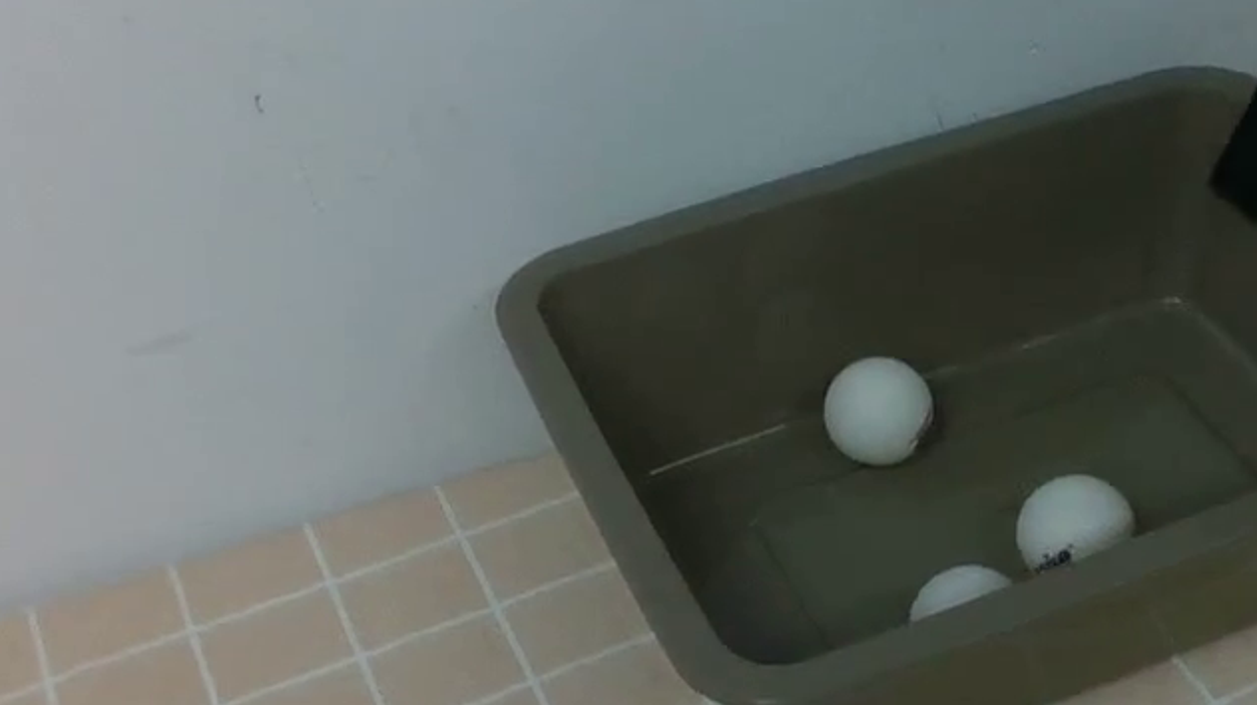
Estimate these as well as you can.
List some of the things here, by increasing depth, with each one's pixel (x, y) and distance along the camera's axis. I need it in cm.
1. white ball: [955, 586], 56.8 cm
2. white ball: [1068, 518], 59.2 cm
3. white ball: [877, 411], 64.1 cm

